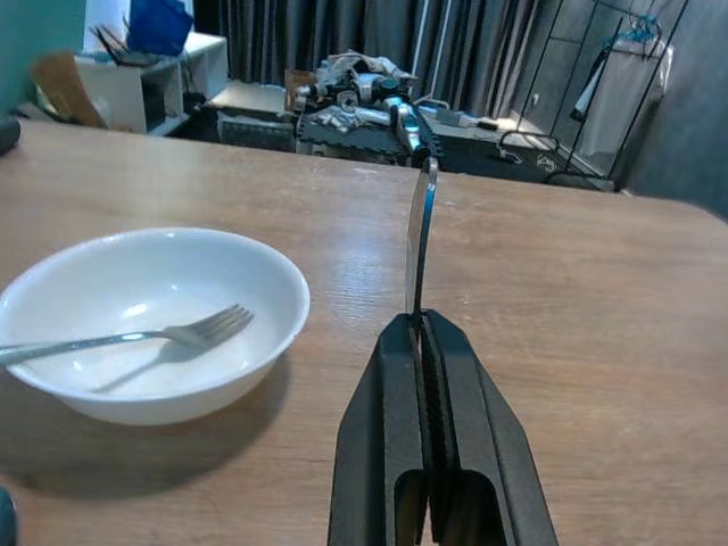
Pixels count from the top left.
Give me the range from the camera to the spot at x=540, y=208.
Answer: approx. 581 mm
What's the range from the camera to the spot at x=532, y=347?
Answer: approx. 331 mm
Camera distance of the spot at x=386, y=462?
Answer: approx. 68 mm
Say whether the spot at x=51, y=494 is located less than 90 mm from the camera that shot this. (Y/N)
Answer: N
